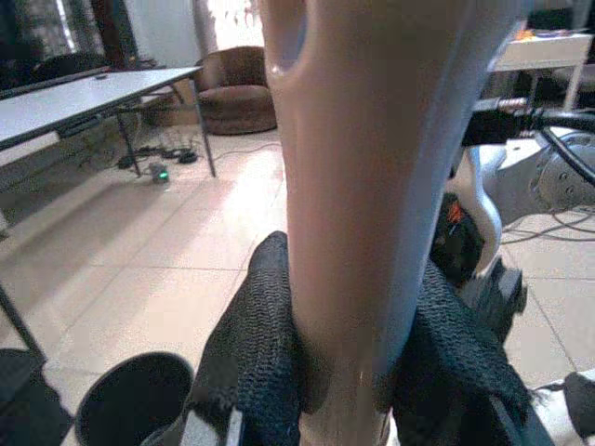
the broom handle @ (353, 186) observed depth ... 56mm.
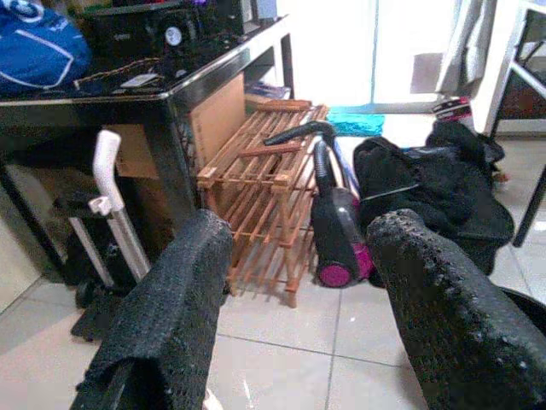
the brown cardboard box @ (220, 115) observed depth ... 1028mm.
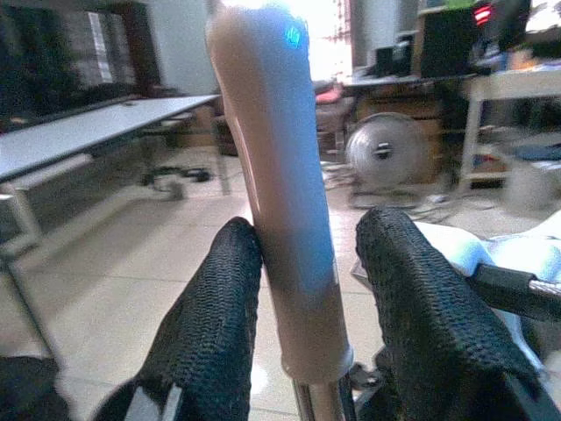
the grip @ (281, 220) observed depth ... 88mm.
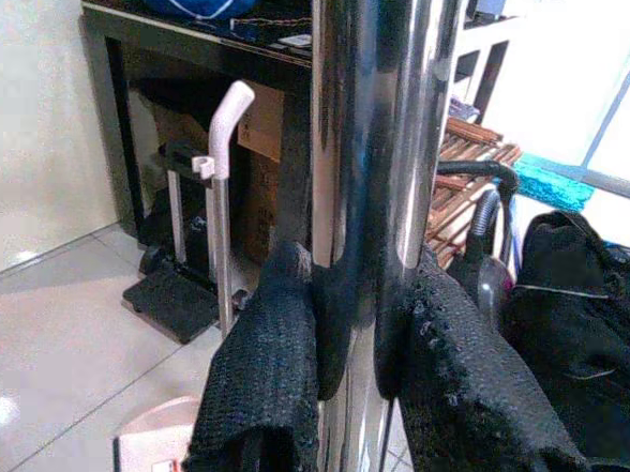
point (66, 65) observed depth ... 1081mm.
